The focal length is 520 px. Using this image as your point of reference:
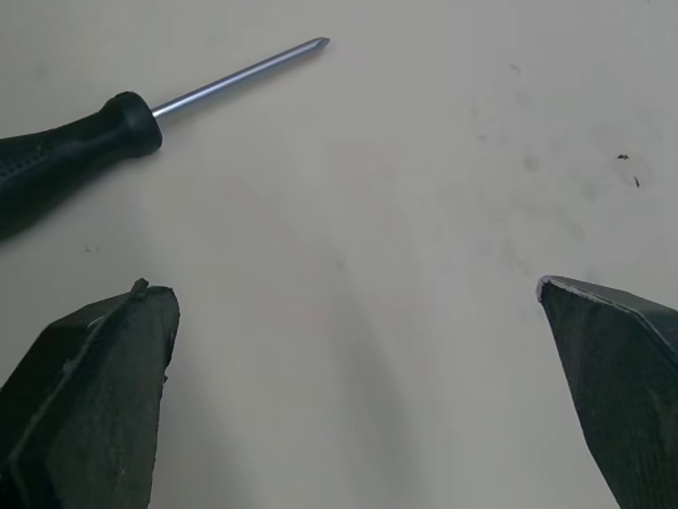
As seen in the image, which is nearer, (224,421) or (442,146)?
(224,421)

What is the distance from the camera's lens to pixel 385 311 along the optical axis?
0.173 m

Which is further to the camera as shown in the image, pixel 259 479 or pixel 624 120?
pixel 624 120

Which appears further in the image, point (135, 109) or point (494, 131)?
point (494, 131)

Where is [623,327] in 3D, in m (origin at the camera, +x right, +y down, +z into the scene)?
(0.040, 0.010, 0.073)

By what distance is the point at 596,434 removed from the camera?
8.1 cm

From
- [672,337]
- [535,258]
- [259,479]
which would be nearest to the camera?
[672,337]

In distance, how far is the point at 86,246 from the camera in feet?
0.529

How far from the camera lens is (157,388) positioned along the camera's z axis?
0.089 m

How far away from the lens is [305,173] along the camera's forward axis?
18.3 cm

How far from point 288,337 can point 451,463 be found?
0.062m

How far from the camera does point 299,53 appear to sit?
197mm

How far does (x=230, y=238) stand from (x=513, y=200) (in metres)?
0.108

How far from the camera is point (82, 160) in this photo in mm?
156

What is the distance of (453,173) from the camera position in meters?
0.198

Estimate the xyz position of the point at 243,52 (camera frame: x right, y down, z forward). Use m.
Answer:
(-0.036, -0.077, 0.194)

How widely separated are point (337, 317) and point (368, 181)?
52 millimetres

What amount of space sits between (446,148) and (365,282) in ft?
0.214

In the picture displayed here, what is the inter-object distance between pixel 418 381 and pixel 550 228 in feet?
0.270

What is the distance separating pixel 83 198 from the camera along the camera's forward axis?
0.166m

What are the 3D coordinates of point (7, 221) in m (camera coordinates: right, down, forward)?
(-0.098, -0.010, 0.149)

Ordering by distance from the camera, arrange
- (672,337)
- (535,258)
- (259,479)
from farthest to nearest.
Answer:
(535,258)
(259,479)
(672,337)

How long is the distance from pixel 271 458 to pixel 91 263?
0.081 m
